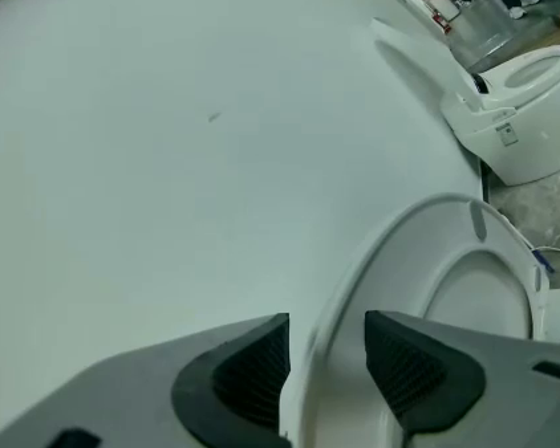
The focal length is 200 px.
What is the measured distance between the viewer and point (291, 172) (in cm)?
36.4

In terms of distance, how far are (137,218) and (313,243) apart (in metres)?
0.282

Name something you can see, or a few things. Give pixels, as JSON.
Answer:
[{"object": "plain white wall", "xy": [136, 118]}]

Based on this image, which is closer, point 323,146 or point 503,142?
point 323,146

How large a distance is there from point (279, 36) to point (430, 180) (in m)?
0.628

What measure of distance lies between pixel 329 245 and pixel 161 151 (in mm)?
329

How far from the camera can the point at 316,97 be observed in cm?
42.6

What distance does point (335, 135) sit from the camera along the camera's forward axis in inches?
16.38

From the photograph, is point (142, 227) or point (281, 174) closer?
point (142, 227)

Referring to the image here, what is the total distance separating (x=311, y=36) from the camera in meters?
0.481

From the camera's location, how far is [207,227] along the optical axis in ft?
1.004

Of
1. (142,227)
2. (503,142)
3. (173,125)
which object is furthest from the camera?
(503,142)

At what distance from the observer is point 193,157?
1.049 ft

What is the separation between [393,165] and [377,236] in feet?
1.445

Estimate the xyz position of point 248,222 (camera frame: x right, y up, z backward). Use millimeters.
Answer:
(-50, 3, -325)

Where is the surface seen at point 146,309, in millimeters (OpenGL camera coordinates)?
(-191, -118, -258)

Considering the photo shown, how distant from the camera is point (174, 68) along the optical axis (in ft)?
1.105

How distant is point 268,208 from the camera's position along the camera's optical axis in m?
0.339
